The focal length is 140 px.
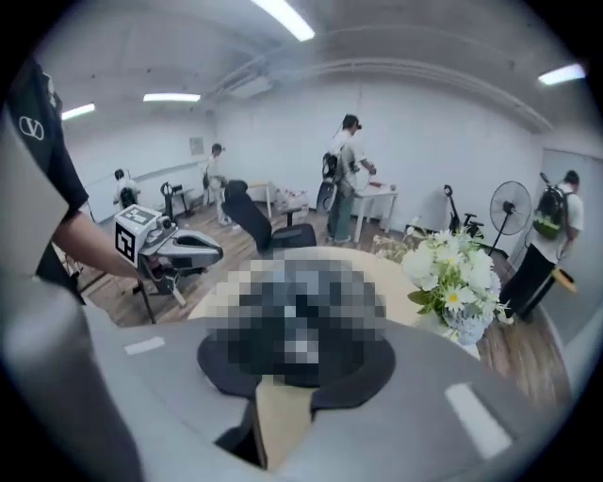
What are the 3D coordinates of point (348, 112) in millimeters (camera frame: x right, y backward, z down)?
(891, -2080, -2295)

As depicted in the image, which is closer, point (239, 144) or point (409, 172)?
point (409, 172)

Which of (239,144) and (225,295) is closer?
(225,295)

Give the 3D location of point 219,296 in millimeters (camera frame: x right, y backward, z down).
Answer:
(-319, -494, 237)

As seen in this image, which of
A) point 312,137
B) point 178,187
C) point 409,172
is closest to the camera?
point 409,172

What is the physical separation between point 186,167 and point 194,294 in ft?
13.556

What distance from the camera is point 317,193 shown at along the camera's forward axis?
3144mm

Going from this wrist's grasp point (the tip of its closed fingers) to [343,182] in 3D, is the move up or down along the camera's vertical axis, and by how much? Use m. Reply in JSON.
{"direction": "up", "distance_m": 0.734}

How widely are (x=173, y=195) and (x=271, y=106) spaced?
3.449m

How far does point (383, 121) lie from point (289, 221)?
2.442 meters

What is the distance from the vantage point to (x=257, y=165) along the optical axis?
139.81 inches

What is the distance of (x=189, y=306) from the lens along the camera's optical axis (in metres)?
1.204

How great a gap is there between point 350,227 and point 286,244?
1.748m

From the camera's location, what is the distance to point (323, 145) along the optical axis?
259.6 centimetres

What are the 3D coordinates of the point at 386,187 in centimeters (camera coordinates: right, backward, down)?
(152.5, -221.8, -85.0)

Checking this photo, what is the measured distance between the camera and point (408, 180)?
2149 mm

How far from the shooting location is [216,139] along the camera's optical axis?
3.868 meters

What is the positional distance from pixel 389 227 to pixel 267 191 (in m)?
2.564

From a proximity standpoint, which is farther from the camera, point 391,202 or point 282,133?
point 282,133

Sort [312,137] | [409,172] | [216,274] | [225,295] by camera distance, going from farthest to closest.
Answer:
1. [312,137]
2. [409,172]
3. [216,274]
4. [225,295]

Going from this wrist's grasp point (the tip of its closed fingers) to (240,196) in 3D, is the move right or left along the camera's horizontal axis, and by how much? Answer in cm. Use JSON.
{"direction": "left", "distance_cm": 58.2}

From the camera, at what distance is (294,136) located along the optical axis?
9.056ft

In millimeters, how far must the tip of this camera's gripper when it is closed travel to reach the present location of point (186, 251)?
197

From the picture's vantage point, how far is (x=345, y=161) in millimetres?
1563

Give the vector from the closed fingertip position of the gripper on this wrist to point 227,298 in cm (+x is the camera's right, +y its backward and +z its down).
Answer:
(-27.0, -37.8, 18.8)

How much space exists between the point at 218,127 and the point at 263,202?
9.974ft

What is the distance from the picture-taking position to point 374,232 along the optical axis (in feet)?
7.920
